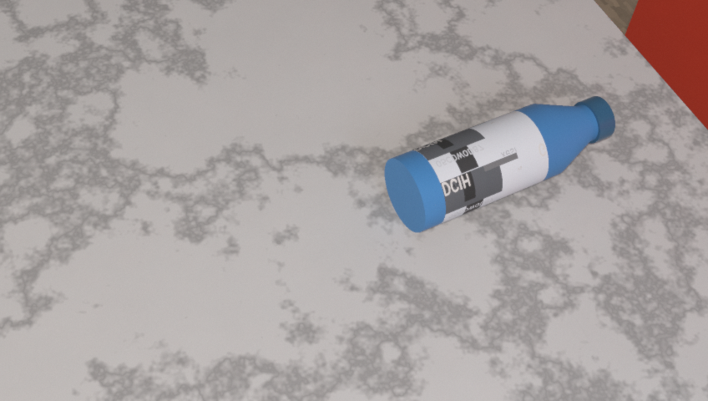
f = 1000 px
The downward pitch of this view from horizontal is 53°.
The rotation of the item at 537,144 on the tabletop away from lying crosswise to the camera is 29°.
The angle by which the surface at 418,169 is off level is 3°.
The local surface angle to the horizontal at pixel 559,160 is 74°.
